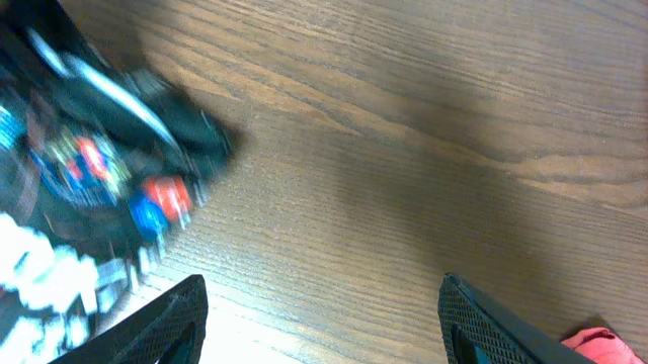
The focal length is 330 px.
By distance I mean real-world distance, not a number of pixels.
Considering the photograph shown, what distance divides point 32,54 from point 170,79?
0.091 meters

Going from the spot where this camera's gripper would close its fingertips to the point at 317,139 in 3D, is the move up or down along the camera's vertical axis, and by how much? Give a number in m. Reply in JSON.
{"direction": "up", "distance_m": 0.069}

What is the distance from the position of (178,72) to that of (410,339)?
0.277 meters

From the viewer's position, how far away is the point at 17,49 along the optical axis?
0.182 m

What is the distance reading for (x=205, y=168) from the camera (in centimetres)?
24.9

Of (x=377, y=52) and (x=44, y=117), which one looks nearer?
(x=44, y=117)

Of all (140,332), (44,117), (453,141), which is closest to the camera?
(140,332)

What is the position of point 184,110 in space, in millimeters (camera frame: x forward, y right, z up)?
(252, -105, 54)

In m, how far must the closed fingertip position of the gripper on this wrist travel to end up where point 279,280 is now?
0.155

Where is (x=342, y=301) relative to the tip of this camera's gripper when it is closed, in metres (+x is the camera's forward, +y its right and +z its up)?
(0.148, 0.016, -0.055)

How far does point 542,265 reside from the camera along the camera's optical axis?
0.263m

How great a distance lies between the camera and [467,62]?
0.297 m

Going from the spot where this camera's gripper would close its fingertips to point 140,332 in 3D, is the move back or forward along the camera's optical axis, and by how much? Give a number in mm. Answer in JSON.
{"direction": "back", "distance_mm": 33}

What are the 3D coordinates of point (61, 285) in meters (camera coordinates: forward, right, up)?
(0.218, -0.174, -0.071)

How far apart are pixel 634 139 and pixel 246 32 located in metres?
0.361

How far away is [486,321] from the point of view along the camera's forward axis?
70mm

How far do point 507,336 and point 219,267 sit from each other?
0.690 ft

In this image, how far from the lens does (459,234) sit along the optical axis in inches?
10.33

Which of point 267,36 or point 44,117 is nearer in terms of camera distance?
point 44,117

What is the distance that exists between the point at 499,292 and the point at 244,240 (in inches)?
7.95

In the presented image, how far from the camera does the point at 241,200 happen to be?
0.251 m

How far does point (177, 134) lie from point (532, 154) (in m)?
0.292

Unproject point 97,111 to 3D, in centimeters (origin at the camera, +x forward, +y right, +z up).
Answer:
(21.2, -14.6, 4.5)

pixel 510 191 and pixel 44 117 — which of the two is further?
pixel 510 191

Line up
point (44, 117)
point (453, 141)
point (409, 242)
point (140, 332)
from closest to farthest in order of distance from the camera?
1. point (140, 332)
2. point (44, 117)
3. point (409, 242)
4. point (453, 141)

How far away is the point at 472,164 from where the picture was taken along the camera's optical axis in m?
0.276

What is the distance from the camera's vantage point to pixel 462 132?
282 mm
